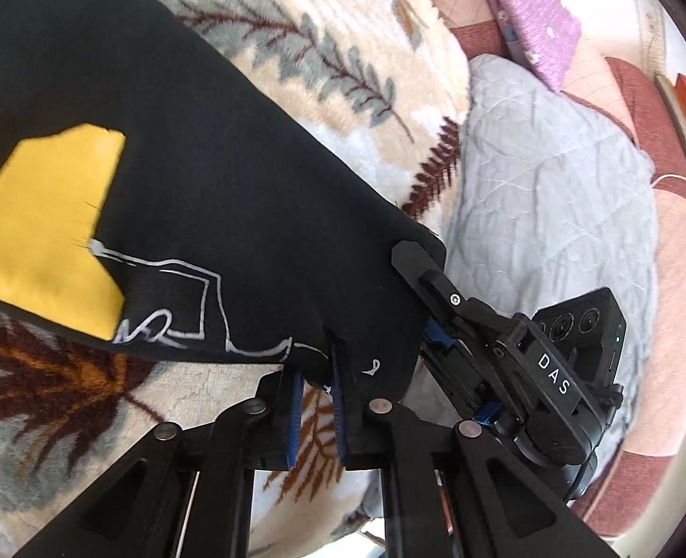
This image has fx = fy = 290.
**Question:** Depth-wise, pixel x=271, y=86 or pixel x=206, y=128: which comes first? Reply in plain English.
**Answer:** Pixel x=206, y=128 is nearer the lens.

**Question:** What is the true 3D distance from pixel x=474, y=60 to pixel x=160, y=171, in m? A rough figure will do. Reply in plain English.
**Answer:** My estimate is 0.47 meters.

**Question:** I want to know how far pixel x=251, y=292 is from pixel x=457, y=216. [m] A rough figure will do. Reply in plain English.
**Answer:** I get 0.26 meters.

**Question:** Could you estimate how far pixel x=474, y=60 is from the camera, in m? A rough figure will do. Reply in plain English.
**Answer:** Somewhere near 0.32 meters.

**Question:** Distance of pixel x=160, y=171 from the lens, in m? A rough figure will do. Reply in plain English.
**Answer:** Around 0.08 meters.

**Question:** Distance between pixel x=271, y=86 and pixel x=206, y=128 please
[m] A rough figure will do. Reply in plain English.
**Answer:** Roughly 0.05 meters in a straight line.

